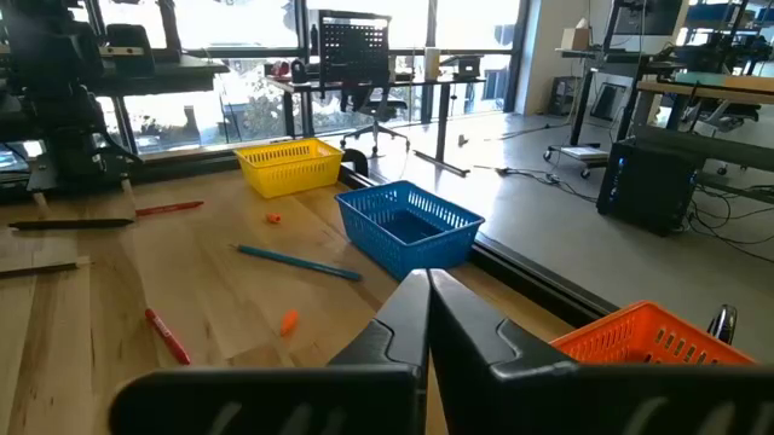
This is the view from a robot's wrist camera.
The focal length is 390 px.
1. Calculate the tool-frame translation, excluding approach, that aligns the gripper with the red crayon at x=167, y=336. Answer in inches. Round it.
To line the gripper up with the red crayon at x=167, y=336 in its own frame, it should move 8 in left and 6 in down.
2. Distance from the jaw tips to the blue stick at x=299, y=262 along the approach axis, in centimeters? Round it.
29 cm or so.
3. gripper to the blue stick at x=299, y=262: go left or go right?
For the blue stick at x=299, y=262, it's left.
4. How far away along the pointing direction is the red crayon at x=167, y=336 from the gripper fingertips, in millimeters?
The red crayon at x=167, y=336 is 175 mm ahead.
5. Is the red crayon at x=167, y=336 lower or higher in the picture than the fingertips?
In the picture, the red crayon at x=167, y=336 appears lower than the fingertips.
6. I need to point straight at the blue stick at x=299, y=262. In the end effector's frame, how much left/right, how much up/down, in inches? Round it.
The gripper should go 5 in left and 6 in down.
